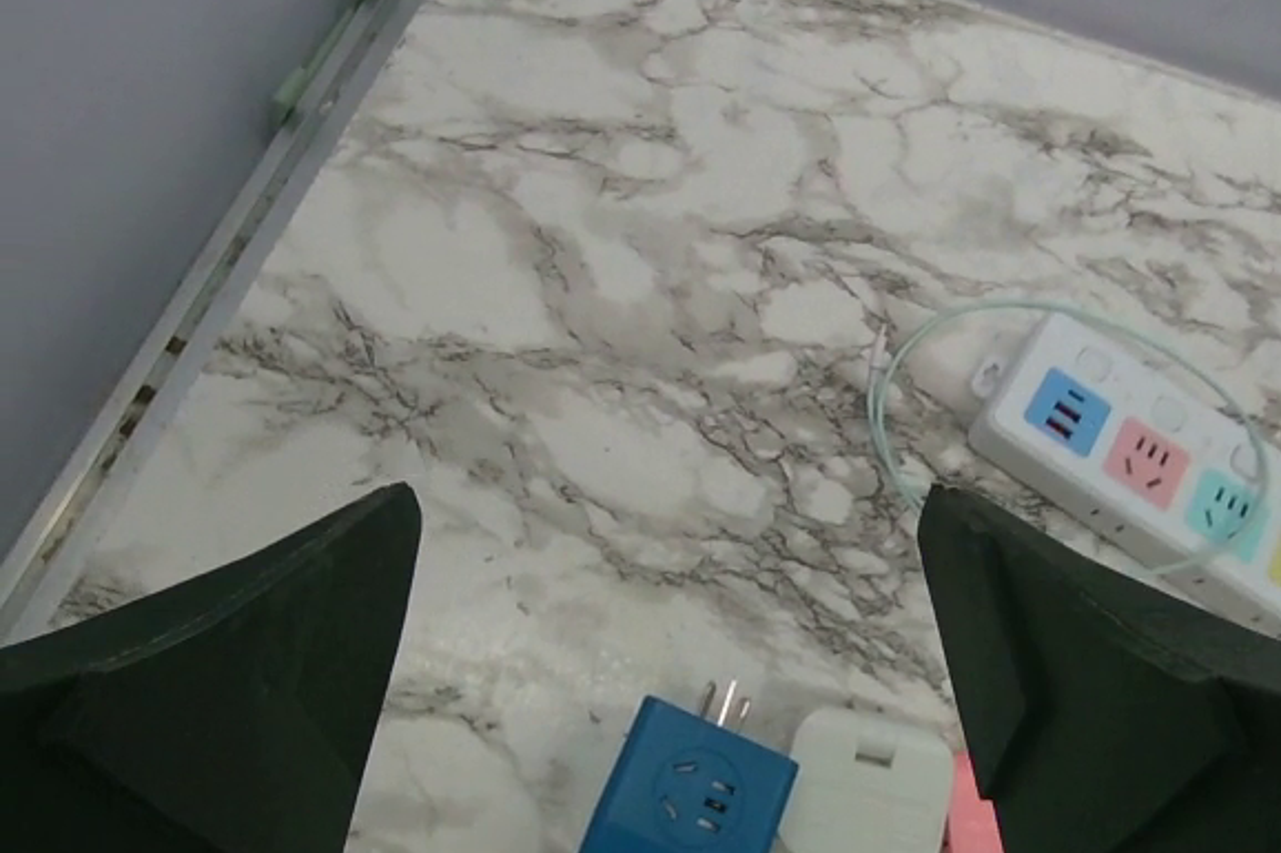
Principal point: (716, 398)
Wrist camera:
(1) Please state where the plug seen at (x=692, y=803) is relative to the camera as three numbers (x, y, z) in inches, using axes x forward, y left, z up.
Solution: (11.4, 0.3, -5.4)
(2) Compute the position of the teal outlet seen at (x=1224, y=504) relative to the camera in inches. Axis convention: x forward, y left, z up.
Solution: (15.5, -9.1, -1.9)
